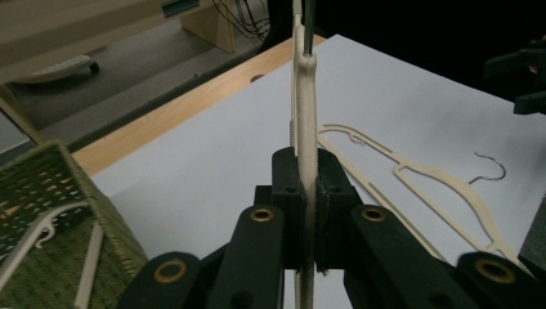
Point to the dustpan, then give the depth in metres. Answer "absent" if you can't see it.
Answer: absent
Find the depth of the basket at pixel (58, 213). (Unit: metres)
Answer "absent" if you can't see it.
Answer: 0.334 m
